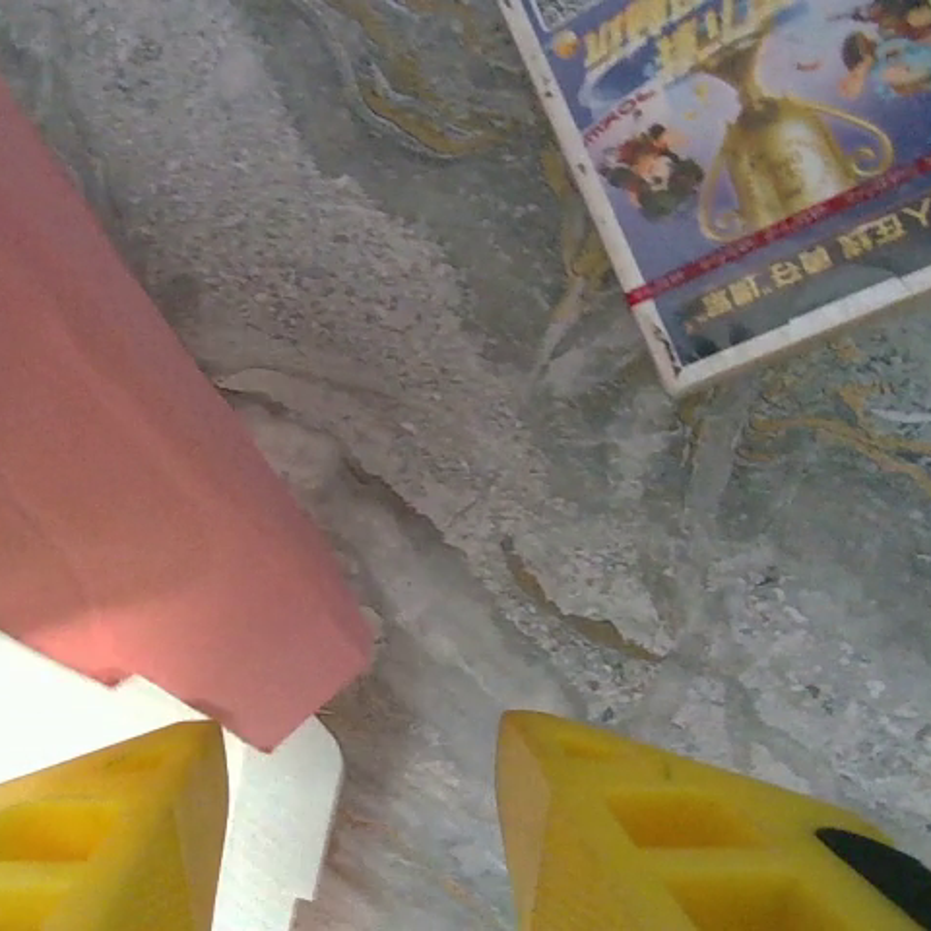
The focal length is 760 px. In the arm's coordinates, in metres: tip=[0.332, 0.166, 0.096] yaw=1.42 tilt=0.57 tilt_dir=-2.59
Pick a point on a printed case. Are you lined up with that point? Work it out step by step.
Printed case: pixel (776, 175)
Going straight down, the gripper lands at: (498, 618)
Gap right in the picture ~ 0.052 m
Gap up in the picture ~ 0.082 m
Picture right, in the arm's axes = (cos(yaw), sin(yaw)) = (cos(1.42), sin(1.42)) = (0.150, 0.989)
Picture up, in the arm's axes = (-sin(yaw), cos(yaw)) = (-0.989, 0.150)
Move = gap right * picture right + gap up * picture up = 0.052 * (0.150, 0.989) + 0.082 * (-0.989, 0.150) = (-0.073, 0.064) m
Target = tip + move = (0.332, 0.166) + (-0.073, 0.064) = (0.259, 0.230) m
Distance to move = sqrt((-0.073)**2 + 0.064**2) = 0.097 m
Lined up (within 0.02 m)? 0.097 >= 0.02, so no
